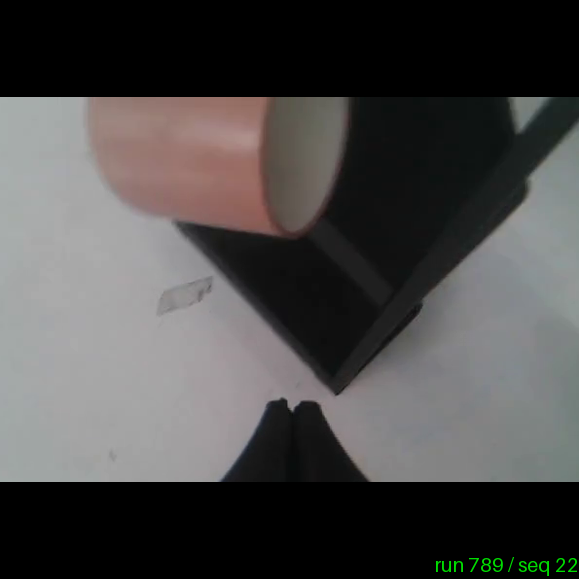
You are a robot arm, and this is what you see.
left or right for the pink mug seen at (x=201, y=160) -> Left.
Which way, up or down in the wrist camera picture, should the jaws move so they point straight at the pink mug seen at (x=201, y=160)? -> Up.
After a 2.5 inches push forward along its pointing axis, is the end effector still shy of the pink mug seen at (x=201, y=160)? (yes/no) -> Yes.
